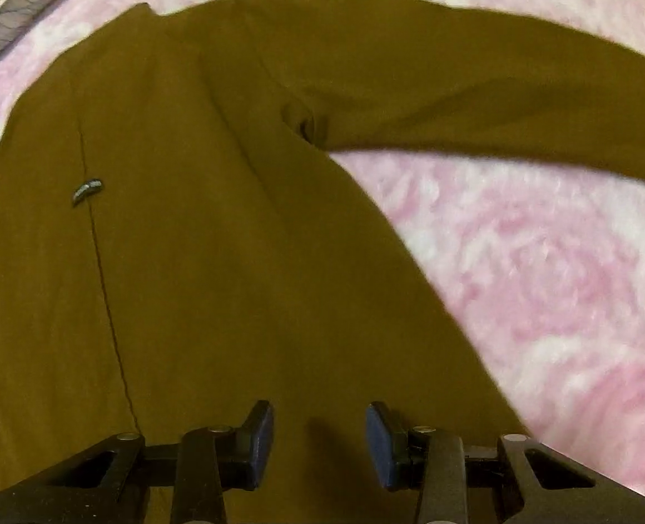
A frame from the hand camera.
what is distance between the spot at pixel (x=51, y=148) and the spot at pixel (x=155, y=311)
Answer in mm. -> 205 mm
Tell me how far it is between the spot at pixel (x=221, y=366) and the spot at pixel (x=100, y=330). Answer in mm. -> 95 mm
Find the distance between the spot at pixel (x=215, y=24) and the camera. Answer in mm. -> 282 mm
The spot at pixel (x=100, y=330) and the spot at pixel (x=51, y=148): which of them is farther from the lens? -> the spot at pixel (x=51, y=148)
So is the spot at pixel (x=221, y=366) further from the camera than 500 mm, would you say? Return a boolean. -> false
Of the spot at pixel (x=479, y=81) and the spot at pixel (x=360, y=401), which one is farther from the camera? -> the spot at pixel (x=479, y=81)
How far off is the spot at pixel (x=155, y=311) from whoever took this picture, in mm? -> 233 mm
